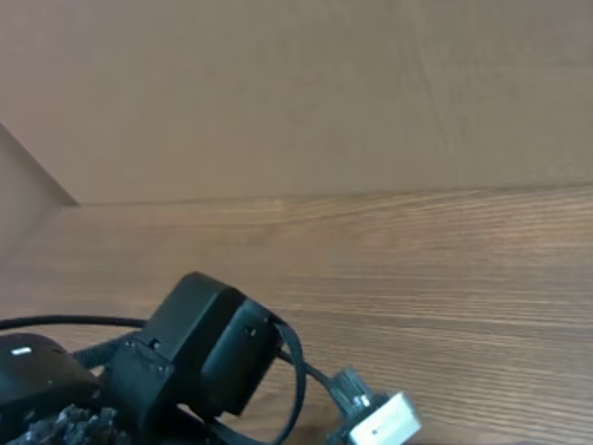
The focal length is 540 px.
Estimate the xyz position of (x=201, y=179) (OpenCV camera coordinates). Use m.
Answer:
(-0.124, -0.057, 0.759)

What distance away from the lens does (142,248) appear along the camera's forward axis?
77.2 cm

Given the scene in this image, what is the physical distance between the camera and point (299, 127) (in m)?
0.602

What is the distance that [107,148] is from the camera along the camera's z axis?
2.626 feet

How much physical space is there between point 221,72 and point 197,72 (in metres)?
0.031

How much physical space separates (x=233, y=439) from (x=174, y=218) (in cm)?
52.3

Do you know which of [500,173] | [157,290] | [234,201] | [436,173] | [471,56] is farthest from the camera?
[234,201]

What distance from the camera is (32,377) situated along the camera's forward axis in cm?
24.4

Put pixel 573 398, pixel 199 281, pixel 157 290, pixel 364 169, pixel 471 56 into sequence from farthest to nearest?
pixel 157 290
pixel 364 169
pixel 471 56
pixel 573 398
pixel 199 281

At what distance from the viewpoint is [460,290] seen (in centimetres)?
46.8

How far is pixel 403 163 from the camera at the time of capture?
1.871 ft

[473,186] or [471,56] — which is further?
[473,186]

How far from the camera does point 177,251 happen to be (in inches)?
28.48

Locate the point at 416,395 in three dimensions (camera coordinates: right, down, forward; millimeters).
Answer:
(95, 137, 416)

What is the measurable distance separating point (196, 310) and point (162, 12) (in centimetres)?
38.4

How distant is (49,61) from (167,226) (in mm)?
245

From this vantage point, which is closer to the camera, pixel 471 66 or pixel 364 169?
pixel 471 66

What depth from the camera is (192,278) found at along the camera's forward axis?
0.311 m

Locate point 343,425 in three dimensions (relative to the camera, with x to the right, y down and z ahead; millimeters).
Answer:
(27, 115, 302)

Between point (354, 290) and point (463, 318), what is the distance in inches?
4.73

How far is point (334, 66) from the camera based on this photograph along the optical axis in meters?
0.521

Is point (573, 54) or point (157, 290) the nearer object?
point (573, 54)

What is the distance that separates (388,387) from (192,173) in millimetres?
432
